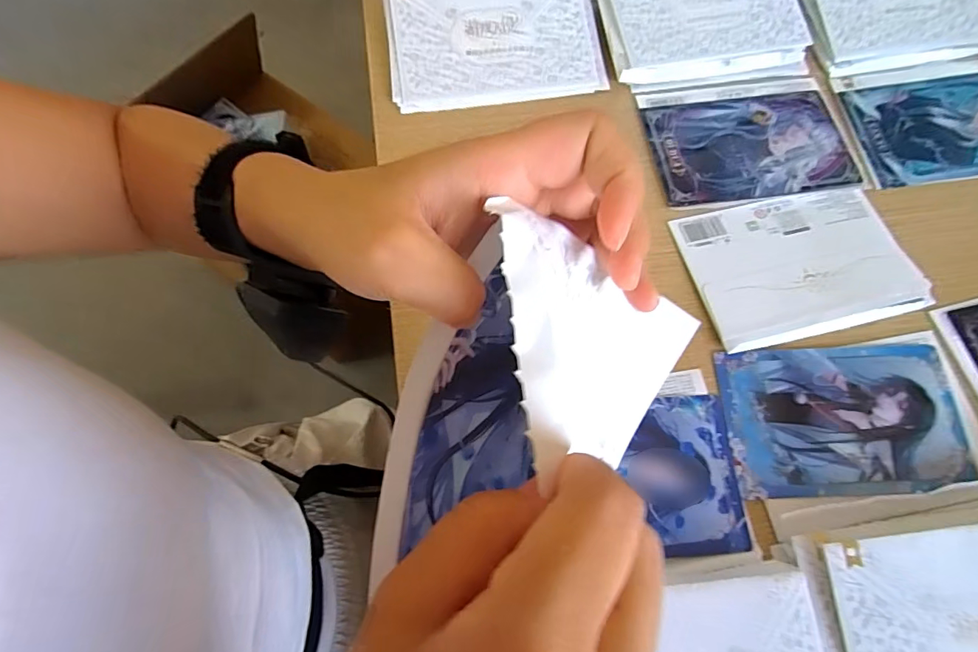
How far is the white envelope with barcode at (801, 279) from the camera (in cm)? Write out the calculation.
Edges: (695, 290), (897, 242)
True size ~ 16.5 cm
Size in the image = sqrt((897 - 695)**2 + (290 - 242)**2) = 208 px
Focal length ~ 470 px
Depth = focal length * true size / size in the image = 470 * 16.5 / 208 = 37.3 cm
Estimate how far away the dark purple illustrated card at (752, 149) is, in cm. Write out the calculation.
Edges: (652, 159), (844, 140)
True size ~ 16.9 cm
Size in the image = sqrt((844 - 652)**2 + (159 - 140)**2) = 193 px
Depth = focal length * true size / size in the image = 470 * 16.9 / 193 = 41.2 cm
